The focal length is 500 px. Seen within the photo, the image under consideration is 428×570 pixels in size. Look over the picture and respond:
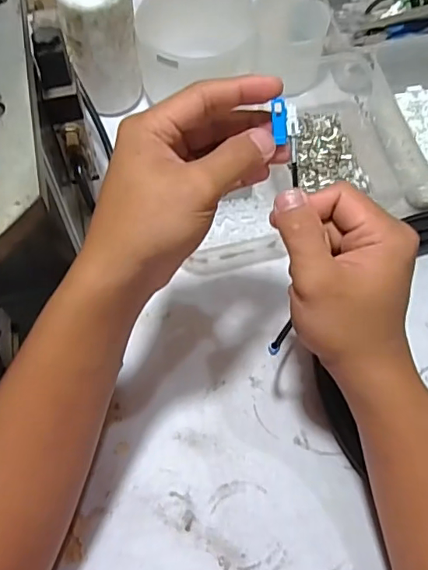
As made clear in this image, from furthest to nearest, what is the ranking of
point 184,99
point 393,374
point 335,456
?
point 335,456, point 393,374, point 184,99

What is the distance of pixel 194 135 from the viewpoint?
30.2 cm

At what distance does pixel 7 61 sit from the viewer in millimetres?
281

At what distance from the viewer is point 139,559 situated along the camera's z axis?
0.361m

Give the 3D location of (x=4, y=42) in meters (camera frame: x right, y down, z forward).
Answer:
(-0.128, -0.148, 0.290)

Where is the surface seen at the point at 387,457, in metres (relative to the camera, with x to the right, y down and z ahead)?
(0.102, 0.103, 0.310)

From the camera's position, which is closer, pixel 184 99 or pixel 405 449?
pixel 184 99

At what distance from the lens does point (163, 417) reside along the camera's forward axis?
41.1 centimetres

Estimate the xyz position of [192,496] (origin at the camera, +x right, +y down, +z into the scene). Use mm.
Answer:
(-18, 161, 383)

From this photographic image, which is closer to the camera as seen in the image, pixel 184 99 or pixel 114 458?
pixel 184 99

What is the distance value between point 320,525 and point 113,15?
46.7 centimetres

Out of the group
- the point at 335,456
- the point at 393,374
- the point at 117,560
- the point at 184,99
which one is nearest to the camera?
the point at 184,99

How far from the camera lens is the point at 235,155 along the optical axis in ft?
0.881

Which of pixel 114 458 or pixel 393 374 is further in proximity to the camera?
pixel 114 458

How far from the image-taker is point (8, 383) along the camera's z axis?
0.275m

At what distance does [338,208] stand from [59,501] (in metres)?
0.242

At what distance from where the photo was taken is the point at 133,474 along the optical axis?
38.9cm

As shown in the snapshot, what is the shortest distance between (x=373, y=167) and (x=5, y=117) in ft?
1.277

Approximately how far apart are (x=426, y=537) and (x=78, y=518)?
0.237 meters

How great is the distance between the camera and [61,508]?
0.301 meters

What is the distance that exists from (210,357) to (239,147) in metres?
0.215

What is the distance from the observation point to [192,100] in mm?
272

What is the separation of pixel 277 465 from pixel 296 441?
0.082 feet
